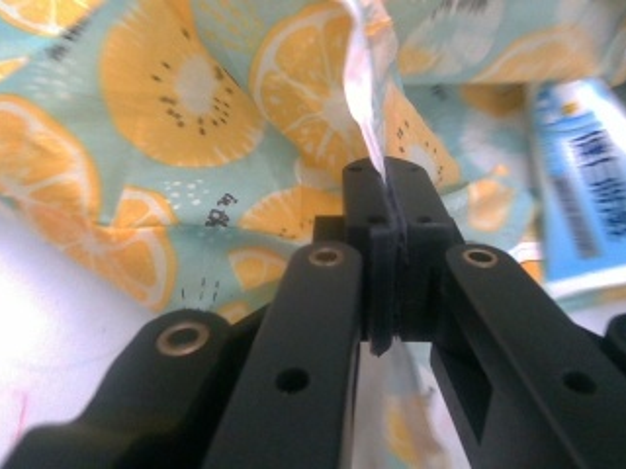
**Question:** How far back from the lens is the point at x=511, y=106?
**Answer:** 18.8 centimeters

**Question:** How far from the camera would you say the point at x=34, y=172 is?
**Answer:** 13.6 centimeters

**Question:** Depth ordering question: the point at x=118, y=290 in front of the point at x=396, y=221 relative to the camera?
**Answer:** no

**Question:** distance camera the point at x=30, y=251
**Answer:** 15.2 centimeters

